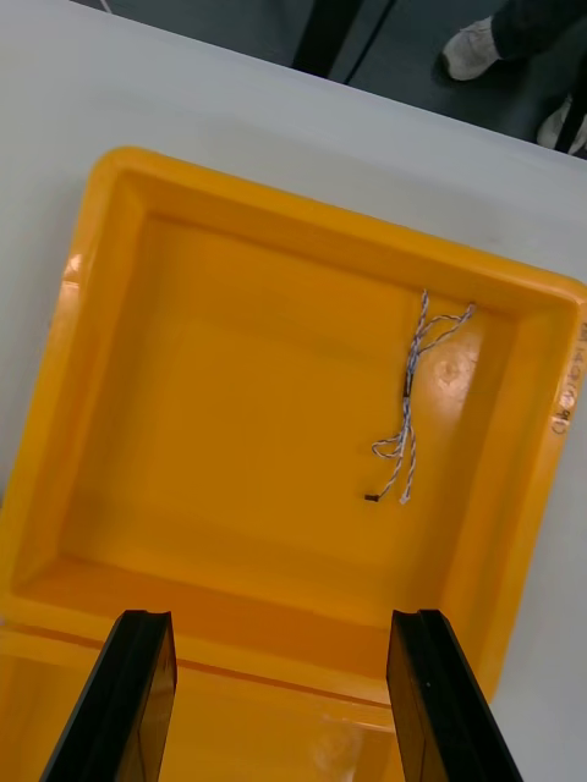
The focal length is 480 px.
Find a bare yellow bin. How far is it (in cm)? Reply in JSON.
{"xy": [210, 403], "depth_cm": 36.7}
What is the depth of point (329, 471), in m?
0.374
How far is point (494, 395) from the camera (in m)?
0.382
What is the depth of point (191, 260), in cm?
36.4
